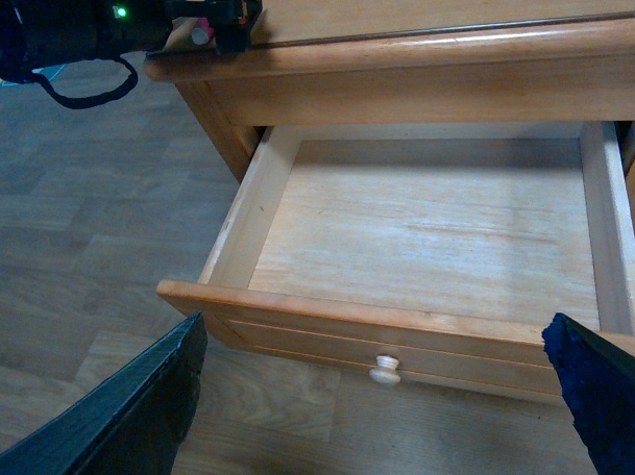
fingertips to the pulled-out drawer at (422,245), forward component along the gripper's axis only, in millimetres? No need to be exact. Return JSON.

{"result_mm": 282}

